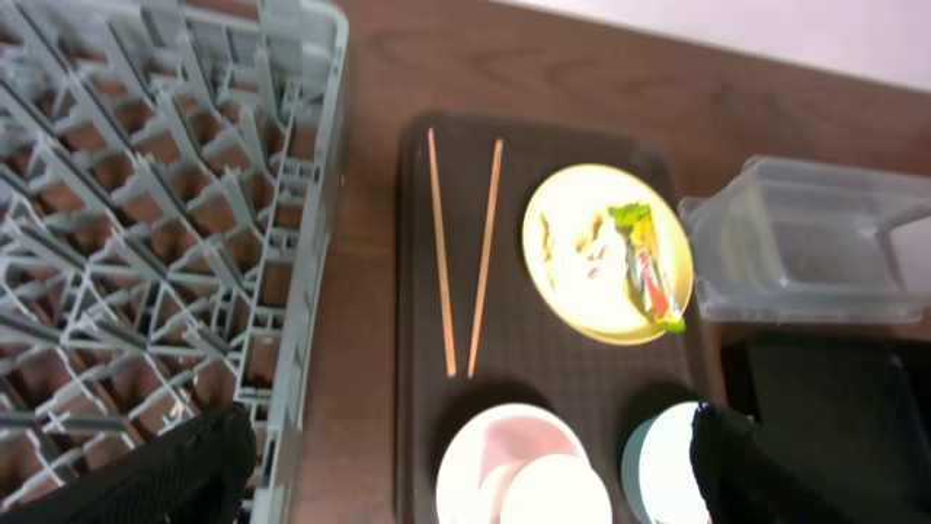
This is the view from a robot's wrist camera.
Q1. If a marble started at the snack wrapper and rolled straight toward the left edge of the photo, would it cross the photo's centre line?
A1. Yes

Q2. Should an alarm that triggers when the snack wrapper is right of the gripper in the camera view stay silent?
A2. No

